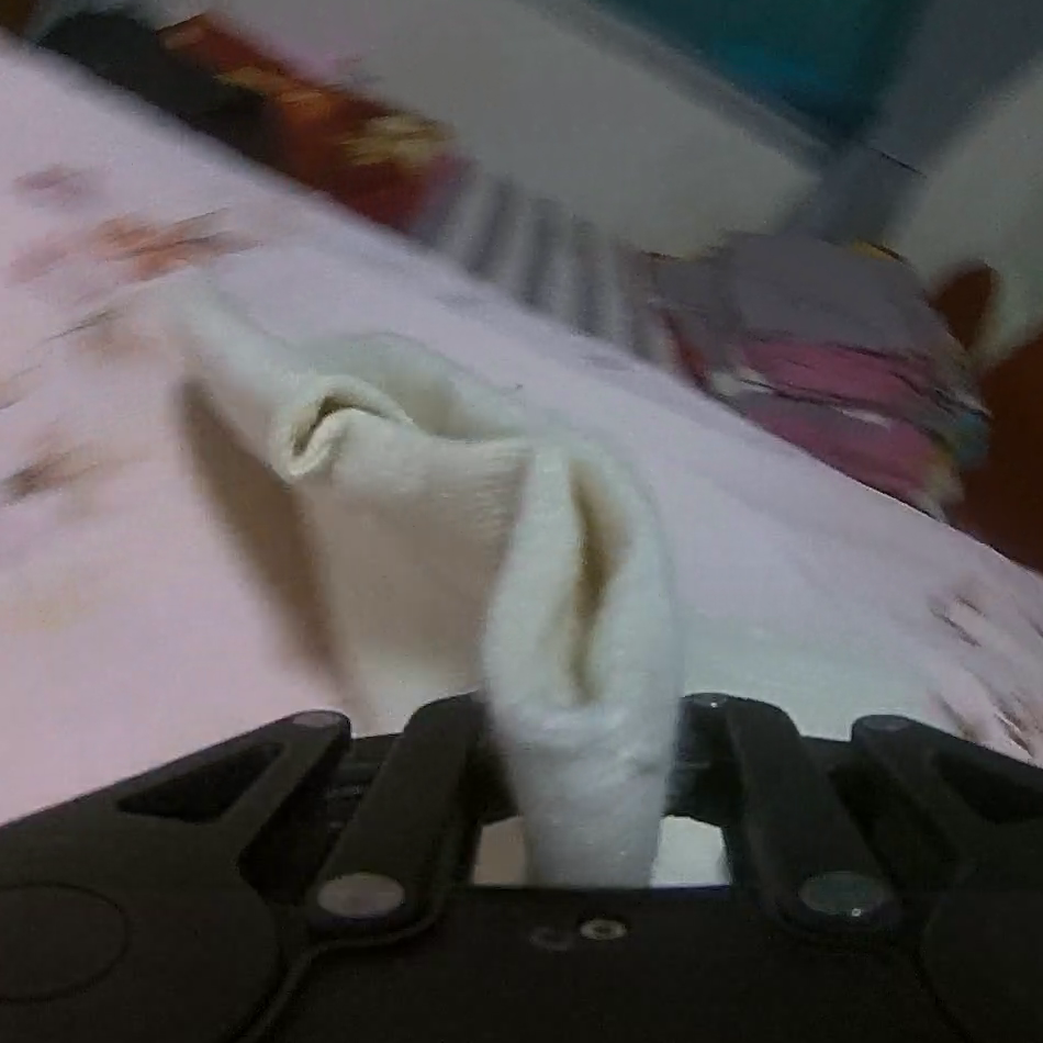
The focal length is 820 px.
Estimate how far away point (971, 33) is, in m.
1.625
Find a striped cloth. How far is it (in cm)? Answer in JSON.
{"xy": [516, 239], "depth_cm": 152.4}
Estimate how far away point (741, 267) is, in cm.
167.3
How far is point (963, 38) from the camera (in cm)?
163.1
